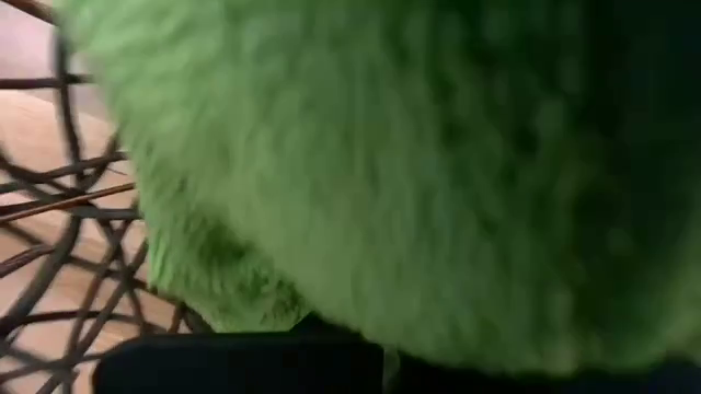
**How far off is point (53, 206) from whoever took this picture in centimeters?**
about 15.1 centimeters

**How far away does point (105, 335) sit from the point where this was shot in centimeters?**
about 16.9 centimeters

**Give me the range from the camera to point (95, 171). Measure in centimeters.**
about 14.4 centimeters

